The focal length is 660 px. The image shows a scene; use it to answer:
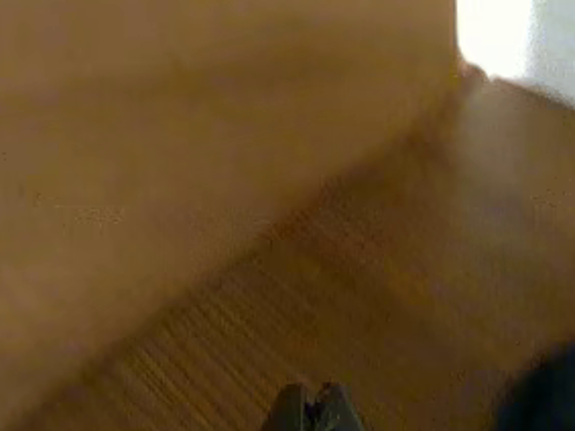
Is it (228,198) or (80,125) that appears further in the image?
(228,198)

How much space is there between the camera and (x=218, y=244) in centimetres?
29.3

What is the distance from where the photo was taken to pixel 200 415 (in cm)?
25.4

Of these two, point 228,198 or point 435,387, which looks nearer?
point 435,387

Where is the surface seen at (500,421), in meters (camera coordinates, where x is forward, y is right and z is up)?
(0.180, 0.059, -0.056)

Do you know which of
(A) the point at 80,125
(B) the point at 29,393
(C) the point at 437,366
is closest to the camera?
(A) the point at 80,125

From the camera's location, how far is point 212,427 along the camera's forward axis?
24.9 cm

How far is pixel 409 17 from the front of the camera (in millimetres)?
300

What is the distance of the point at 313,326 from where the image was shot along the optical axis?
271 millimetres

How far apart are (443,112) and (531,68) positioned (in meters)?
0.052

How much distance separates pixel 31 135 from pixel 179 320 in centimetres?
10.6

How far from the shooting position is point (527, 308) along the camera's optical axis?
0.255 metres

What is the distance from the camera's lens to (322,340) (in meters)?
0.265

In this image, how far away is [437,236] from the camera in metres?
0.289

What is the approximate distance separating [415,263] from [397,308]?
0.024 meters

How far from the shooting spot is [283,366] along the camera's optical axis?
26.0cm

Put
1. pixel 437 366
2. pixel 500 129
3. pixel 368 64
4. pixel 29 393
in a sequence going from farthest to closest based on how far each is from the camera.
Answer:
pixel 500 129 → pixel 368 64 → pixel 29 393 → pixel 437 366

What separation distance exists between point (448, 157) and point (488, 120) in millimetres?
35

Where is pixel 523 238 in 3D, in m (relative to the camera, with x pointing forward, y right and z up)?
(0.279, 0.101, -0.010)

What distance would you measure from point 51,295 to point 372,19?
17.4 centimetres

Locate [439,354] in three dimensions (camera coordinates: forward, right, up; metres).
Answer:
(0.250, 0.058, -0.053)

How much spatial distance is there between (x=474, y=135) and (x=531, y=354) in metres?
0.128

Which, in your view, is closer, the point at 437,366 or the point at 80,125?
the point at 80,125
